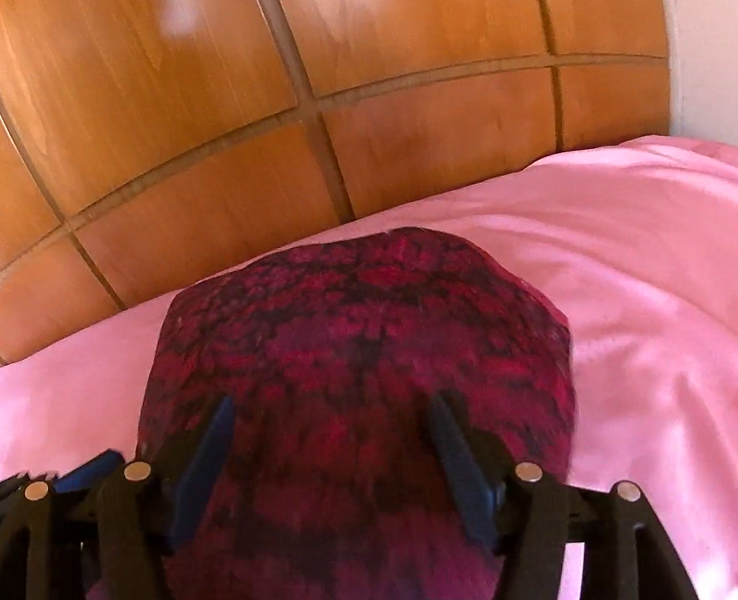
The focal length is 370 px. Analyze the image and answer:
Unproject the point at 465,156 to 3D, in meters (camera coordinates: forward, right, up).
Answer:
(0.451, 0.129, 0.186)

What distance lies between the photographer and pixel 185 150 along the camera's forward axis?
1.176 feet

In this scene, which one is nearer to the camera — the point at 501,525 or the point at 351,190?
the point at 501,525

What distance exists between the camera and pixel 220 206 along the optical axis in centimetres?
41.1

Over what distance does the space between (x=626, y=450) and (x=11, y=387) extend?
73.2 centimetres

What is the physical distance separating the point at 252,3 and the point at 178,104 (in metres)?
0.137

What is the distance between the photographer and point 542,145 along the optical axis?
464 millimetres

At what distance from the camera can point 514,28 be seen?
0.353 meters

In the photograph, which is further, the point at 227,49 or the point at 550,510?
the point at 227,49

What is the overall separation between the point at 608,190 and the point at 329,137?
33.4 cm

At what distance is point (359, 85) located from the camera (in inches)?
14.49

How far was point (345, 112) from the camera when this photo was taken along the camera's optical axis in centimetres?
38.3

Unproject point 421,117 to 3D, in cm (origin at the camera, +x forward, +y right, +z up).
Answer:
(40.8, 6.7, 21.8)

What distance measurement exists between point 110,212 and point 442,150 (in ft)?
1.389

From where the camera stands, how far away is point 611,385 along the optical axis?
19.4 cm

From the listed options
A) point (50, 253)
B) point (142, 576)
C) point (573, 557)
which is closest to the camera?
point (142, 576)

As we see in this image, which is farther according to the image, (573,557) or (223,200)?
(223,200)

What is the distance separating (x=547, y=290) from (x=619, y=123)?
1.452 ft

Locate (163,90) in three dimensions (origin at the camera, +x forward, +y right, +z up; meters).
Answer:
(0.310, -0.213, 0.229)

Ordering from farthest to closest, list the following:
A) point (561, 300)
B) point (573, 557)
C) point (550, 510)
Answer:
point (561, 300)
point (573, 557)
point (550, 510)

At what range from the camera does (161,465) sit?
75 millimetres

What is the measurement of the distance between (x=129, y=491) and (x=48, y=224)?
486 mm

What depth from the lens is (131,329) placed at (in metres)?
0.391
